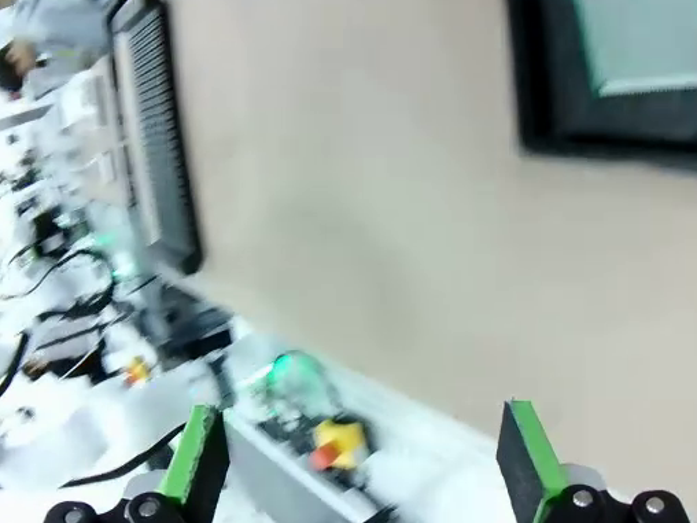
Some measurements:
Operator: How far from the camera would you say the point at (623, 319) is? Measure in inches. Tell me briefly.
Robot: Depth: 11.5 inches.
Operator: Where along the depth axis is the point at (554, 84), counting from the camera? Measure in inches. Tell me briefly.
Robot: Somewhere near 10.8 inches.
Operator: From this vantage point, how far off is the point at (634, 194)? Measure in inches. Tell me briefly.
Robot: Maybe 10.5 inches.
Operator: The point at (663, 400): less than 18 inches from camera?
Robot: Yes.
